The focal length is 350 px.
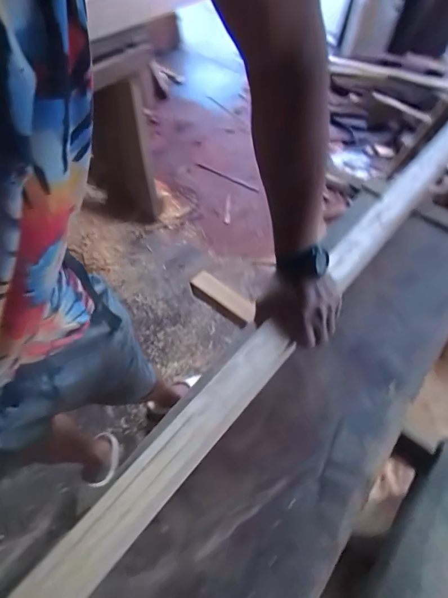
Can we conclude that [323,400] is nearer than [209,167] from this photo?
Yes

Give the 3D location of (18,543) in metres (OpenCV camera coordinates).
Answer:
(-0.593, 0.705, 1.023)

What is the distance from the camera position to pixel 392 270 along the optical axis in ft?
2.607

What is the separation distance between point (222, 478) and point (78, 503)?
0.839m

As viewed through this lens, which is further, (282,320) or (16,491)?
(16,491)

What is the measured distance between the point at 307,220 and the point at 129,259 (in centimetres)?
133.8

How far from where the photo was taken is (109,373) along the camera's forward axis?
24.00 inches

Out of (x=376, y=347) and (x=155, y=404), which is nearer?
(x=376, y=347)

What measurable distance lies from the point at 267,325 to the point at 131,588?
0.360 meters

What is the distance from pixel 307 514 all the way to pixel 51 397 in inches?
14.54

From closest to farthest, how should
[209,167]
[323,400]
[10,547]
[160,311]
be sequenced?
[323,400], [10,547], [160,311], [209,167]

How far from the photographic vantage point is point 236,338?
1.387 meters

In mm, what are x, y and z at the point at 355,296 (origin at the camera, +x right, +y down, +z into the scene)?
(232, -4, 626)

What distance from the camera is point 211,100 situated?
8.095ft

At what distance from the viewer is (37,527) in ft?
3.413

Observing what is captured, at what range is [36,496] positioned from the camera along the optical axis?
1.091 metres

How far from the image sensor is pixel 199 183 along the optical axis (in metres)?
2.054

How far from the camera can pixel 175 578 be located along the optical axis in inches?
16.60

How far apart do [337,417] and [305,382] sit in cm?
6.9

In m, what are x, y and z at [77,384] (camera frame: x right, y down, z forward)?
(-0.216, 0.126, 0.523)

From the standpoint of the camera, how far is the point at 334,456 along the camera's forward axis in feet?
1.626

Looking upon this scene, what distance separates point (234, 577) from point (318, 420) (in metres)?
0.223

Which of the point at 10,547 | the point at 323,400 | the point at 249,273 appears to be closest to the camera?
the point at 323,400
